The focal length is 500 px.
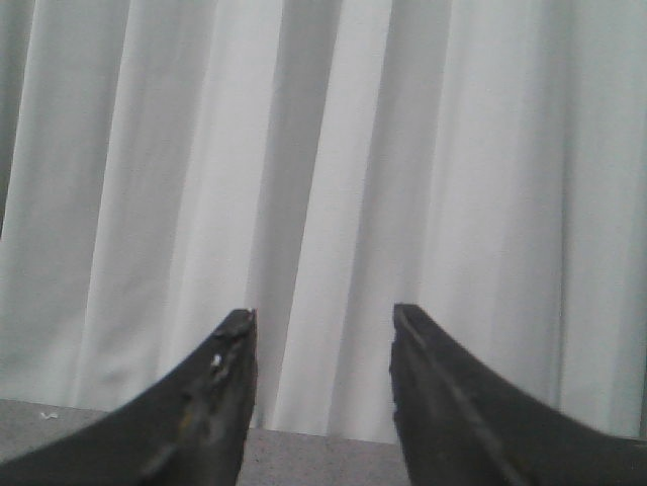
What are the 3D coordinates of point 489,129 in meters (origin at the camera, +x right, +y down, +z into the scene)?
(0.214, -0.121, 0.648)

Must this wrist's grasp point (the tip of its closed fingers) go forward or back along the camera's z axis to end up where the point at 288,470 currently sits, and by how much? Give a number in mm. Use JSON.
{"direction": "forward", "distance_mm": 482}

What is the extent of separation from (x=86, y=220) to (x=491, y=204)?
56.1cm

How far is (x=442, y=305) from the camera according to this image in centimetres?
66.5

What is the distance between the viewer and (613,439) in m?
0.063

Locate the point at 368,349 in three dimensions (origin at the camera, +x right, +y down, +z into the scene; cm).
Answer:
(6.0, 17.3, 68.3)

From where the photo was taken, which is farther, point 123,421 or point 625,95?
point 625,95

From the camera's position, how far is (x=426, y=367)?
0.089 metres

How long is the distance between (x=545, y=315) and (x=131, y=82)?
2.057 ft

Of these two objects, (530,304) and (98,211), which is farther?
(98,211)

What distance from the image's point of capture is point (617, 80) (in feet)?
2.140

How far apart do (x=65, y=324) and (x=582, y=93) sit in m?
0.783

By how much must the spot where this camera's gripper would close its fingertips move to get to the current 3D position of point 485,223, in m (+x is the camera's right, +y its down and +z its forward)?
(0.209, -0.033, 0.529)

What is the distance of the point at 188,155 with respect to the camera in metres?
0.711

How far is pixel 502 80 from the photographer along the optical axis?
64.5 cm

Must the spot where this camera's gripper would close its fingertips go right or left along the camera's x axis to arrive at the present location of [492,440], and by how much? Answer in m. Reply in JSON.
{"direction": "right", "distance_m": 0.021}

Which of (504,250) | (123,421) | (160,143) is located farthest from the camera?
(160,143)

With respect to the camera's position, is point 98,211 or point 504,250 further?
point 98,211

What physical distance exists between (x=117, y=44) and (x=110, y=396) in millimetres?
498

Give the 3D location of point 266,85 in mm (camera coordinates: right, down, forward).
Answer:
(-78, -185, 674)

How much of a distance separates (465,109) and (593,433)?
2.094ft

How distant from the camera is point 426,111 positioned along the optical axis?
681 millimetres

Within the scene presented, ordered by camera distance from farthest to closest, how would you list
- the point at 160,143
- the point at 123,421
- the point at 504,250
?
the point at 160,143 > the point at 504,250 > the point at 123,421

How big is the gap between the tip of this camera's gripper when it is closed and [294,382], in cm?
60.4

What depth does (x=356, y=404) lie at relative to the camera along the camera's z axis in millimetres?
688

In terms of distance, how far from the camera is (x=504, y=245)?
0.639 m

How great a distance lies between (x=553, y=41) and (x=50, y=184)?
2.306ft
